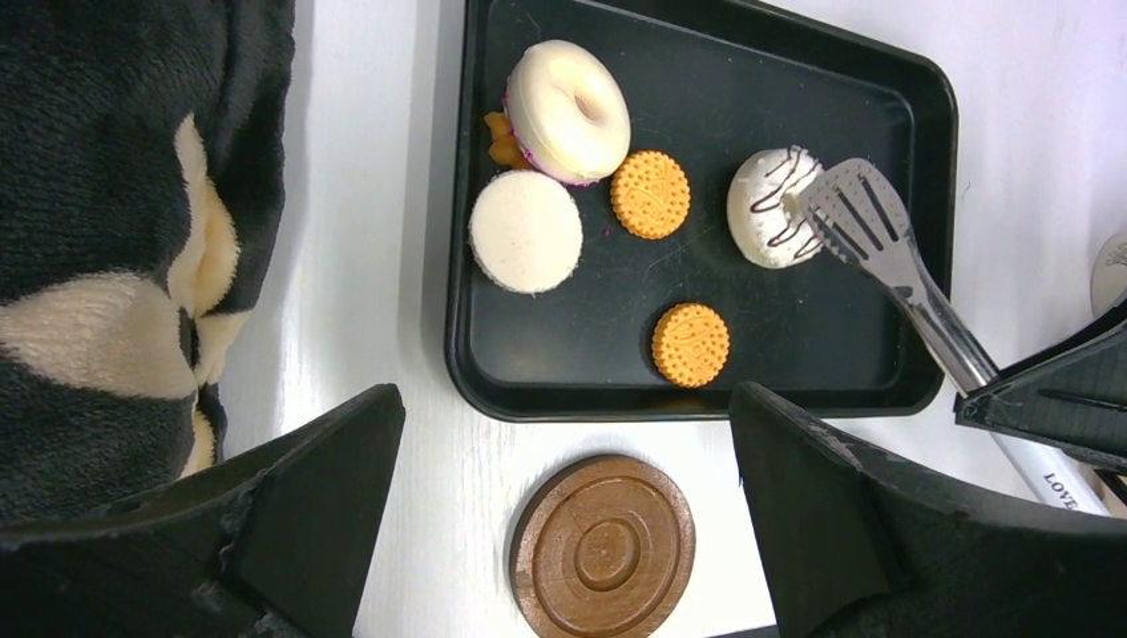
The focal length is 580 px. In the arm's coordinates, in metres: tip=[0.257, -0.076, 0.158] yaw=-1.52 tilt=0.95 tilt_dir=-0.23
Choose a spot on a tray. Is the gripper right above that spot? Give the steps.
Tray: pixel (851, 93)
Going straight down, the gripper lands at: (465, 364)
Gap right in the picture ~ 0.266 m
Gap up in the picture ~ 0.176 m
Picture right, in the arm's axes = (cos(yaw), sin(yaw)) = (cos(-1.52), sin(-1.52)) = (0.051, -0.999)
Picture up, in the arm's axes = (-sin(yaw), cos(yaw)) = (0.999, 0.051)
Move = gap right * picture right + gap up * picture up = 0.266 * (0.051, -0.999) + 0.176 * (0.999, 0.051) = (0.189, -0.257) m
New position = tip + move = (0.257, -0.076) + (0.189, -0.257) = (0.446, -0.333) m
Distance to move = sqrt(0.189**2 + (-0.257)**2) = 0.319 m
Lined up (within 0.02 m)? 0.319 >= 0.02, so no
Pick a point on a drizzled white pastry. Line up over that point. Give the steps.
Drizzled white pastry: pixel (766, 206)
Going straight down, the gripper lands at: (465, 364)
Gap right in the picture ~ 0.169 m
Gap up in the picture ~ 0.086 m
Picture right, in the arm's axes = (cos(yaw), sin(yaw)) = (cos(-1.52), sin(-1.52)) = (0.051, -0.999)
Picture up, in the arm's axes = (-sin(yaw), cos(yaw)) = (0.999, 0.051)
Move = gap right * picture right + gap up * picture up = 0.169 * (0.051, -0.999) + 0.086 * (0.999, 0.051) = (0.095, -0.164) m
New position = tip + move = (0.257, -0.076) + (0.095, -0.164) = (0.352, -0.240) m
Distance to move = sqrt(0.095**2 + (-0.164)**2) = 0.190 m
Lined up already (within 0.02 m)? 0.190 >= 0.02, so no
